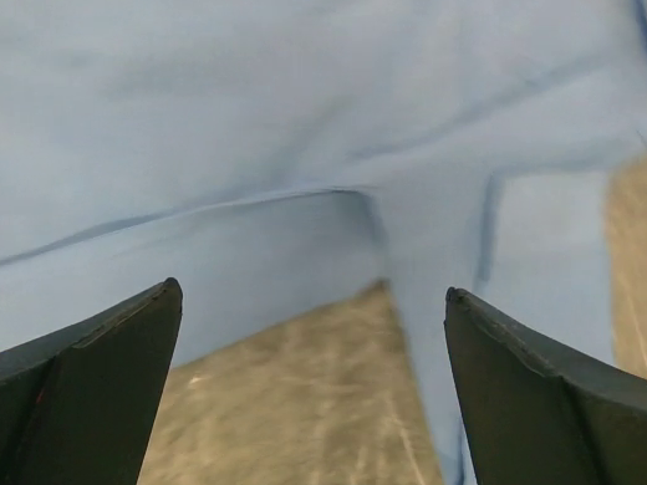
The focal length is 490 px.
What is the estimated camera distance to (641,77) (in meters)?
0.361

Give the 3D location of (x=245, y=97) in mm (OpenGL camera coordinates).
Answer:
(-44, 82, -275)

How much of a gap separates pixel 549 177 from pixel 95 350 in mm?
328

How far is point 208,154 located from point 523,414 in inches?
8.77

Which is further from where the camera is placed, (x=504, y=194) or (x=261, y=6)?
(x=504, y=194)

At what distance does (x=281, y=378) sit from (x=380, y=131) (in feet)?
0.537

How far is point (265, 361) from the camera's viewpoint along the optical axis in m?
0.293

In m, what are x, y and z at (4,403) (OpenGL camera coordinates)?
(-0.047, -0.024, -0.071)

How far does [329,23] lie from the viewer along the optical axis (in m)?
0.289

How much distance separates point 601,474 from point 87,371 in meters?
0.088

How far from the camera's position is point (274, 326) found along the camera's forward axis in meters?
0.293

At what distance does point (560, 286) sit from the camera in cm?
35.0

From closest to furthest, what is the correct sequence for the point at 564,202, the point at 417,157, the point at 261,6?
the point at 261,6
the point at 417,157
the point at 564,202

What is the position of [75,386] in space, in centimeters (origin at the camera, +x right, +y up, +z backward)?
(-4.6, -2.7, -9.0)

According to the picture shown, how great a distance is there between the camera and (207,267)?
0.901 feet

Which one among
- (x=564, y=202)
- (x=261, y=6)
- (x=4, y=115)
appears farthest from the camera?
(x=564, y=202)

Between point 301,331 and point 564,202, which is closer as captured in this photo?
point 301,331

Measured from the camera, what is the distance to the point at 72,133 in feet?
0.835

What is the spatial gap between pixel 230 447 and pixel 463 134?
24.5 cm

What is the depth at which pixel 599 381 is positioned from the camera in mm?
78

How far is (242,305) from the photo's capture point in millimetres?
281

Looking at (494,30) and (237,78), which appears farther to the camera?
(494,30)

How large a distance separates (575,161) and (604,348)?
0.144 m
